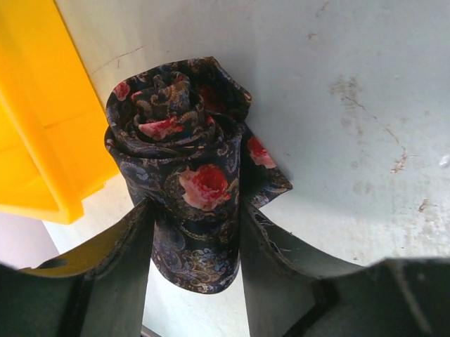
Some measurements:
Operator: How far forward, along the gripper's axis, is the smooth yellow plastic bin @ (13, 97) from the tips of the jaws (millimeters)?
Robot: approx. 58 millimeters
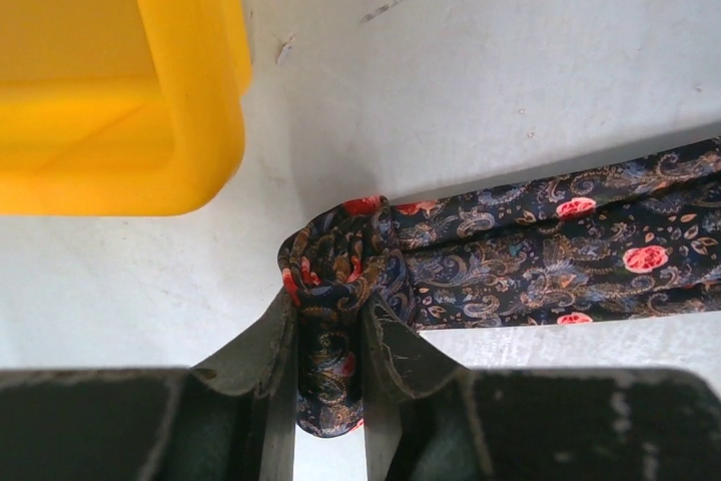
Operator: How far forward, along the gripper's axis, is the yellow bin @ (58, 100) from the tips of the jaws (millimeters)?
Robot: approx. 56 millimeters
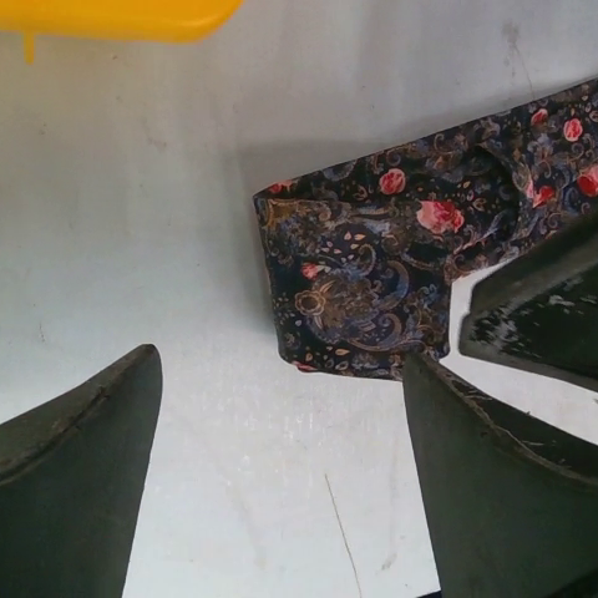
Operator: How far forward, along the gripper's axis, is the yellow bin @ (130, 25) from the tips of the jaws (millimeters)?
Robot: approx. 39 millimeters
